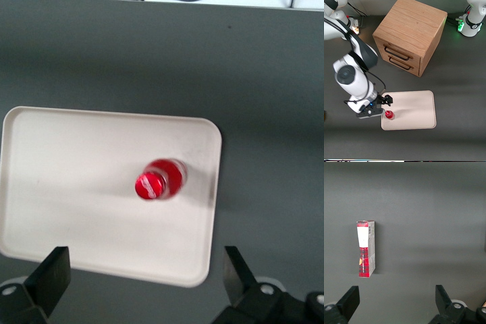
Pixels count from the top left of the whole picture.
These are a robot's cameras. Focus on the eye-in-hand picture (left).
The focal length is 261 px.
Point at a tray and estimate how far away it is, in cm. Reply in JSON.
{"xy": [76, 183], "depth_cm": 44.4}
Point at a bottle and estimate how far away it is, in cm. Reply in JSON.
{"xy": [158, 181], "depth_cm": 29.6}
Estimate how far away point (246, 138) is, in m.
0.41
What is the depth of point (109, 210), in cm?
43.7
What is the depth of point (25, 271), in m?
0.46
